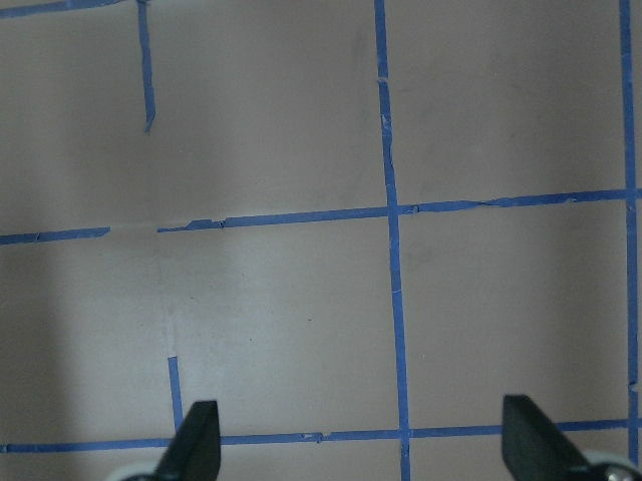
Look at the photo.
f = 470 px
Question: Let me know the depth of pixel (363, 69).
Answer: 475 millimeters

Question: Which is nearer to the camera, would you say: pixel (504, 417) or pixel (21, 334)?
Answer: pixel (504, 417)

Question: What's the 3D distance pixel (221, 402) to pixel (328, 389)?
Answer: 120 millimeters

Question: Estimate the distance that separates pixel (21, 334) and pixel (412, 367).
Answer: 436 millimeters

